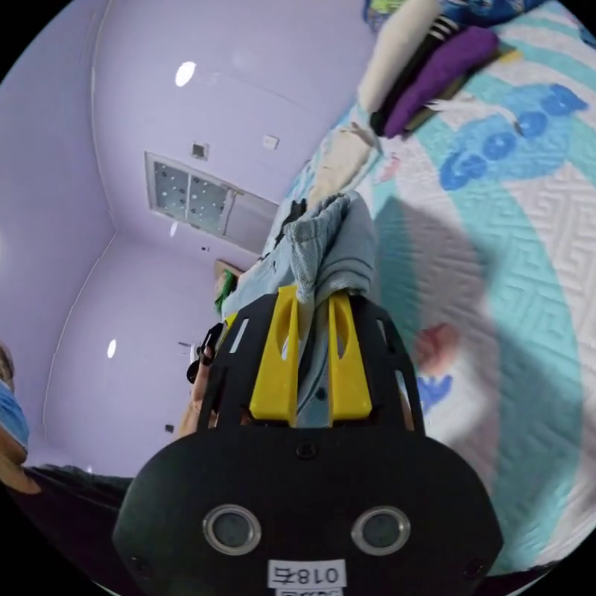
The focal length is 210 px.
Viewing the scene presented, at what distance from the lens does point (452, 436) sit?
10.6 centimetres

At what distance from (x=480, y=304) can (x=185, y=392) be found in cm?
290.2

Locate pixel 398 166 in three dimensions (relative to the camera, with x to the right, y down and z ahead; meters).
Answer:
(0.169, -0.225, 0.293)

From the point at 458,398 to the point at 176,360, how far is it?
2835mm

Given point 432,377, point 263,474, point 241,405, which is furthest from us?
point 432,377

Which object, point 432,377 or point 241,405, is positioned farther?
point 432,377

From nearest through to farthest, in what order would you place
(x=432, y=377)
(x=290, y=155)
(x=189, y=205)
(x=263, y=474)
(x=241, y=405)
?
(x=263, y=474), (x=241, y=405), (x=432, y=377), (x=290, y=155), (x=189, y=205)

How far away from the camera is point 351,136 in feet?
1.38

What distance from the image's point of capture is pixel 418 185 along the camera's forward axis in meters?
0.24

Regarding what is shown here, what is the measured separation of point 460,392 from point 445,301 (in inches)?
3.11

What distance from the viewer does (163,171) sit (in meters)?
1.45

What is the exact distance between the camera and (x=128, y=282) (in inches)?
90.25

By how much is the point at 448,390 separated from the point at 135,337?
9.826 ft

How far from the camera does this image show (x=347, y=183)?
45.5 centimetres

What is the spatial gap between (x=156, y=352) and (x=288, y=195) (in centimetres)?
234.2

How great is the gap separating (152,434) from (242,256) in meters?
2.48

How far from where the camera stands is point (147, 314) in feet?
7.58

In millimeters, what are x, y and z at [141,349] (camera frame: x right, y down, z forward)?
(-1943, 645, 2177)

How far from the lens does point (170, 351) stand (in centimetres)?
232.6

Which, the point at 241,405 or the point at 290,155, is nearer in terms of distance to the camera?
the point at 241,405

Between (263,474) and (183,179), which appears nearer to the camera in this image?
(263,474)

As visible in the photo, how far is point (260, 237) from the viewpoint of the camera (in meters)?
2.06

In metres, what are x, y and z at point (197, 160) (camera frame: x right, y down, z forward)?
(-0.810, -1.059, 1.345)
